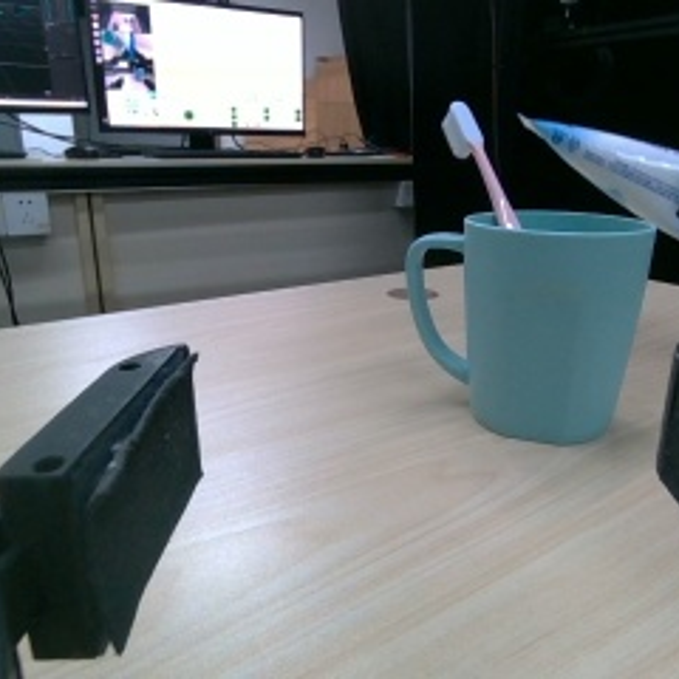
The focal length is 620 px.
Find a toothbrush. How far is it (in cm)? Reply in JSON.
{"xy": [465, 140], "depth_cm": 33.2}
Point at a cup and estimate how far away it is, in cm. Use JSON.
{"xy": [553, 273], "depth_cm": 25.8}
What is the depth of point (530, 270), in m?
0.261
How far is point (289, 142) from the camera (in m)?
1.987
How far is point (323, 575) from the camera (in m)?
0.202
